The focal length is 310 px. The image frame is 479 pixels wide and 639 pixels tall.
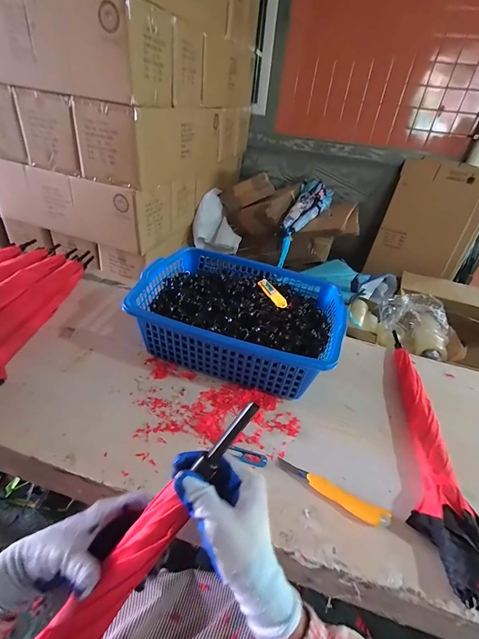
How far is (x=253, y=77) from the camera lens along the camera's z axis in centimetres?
175.1

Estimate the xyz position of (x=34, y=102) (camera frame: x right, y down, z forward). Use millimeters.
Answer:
(-686, -725, 1033)

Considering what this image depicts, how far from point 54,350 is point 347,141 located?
1968mm

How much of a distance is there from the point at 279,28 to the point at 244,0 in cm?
32.8

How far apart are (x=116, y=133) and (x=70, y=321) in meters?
0.667

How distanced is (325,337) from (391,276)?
51.62 inches

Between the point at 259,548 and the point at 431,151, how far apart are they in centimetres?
217.3

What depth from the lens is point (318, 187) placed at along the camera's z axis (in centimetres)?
172.7

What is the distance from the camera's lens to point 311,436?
2.143ft

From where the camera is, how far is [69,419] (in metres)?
0.612

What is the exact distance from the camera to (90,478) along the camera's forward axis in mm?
524

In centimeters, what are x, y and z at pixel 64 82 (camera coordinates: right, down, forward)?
(-60.7, -82.1, 107.1)

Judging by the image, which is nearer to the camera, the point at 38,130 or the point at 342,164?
the point at 38,130

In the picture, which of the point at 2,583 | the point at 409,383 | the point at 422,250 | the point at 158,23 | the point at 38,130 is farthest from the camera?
the point at 422,250

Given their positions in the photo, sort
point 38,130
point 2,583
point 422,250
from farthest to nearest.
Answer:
point 422,250 > point 38,130 > point 2,583

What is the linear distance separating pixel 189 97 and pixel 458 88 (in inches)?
56.04

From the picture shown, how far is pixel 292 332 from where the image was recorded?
27.10 inches

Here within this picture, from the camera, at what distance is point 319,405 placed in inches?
28.24

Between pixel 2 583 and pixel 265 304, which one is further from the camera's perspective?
pixel 265 304

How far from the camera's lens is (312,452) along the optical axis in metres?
0.626

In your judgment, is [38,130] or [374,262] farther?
[374,262]

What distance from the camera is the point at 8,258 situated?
0.883 metres

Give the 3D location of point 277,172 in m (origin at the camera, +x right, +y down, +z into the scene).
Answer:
(0.249, -0.965, 2.035)
